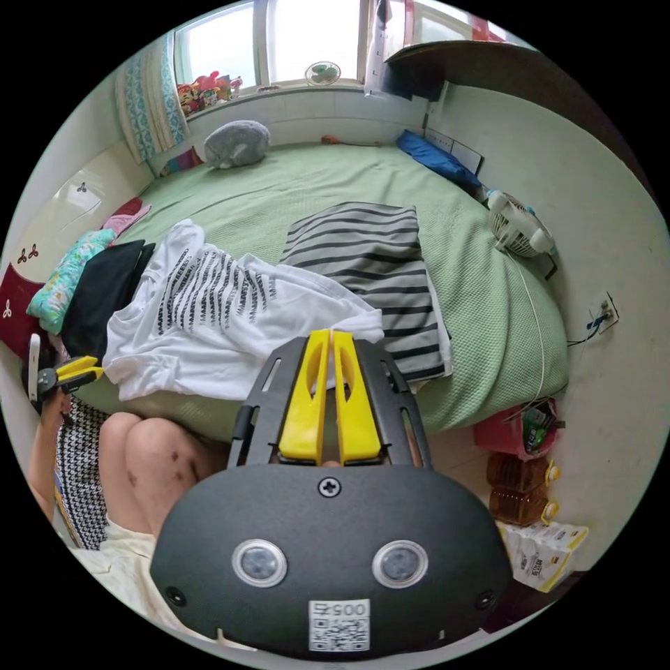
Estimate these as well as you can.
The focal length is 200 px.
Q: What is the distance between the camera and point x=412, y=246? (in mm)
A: 333
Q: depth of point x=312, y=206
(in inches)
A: 19.9
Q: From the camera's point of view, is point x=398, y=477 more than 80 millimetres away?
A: Nope.
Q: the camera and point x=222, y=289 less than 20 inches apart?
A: Yep.
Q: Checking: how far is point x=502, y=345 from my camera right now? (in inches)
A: 12.4
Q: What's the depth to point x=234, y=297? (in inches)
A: 13.2
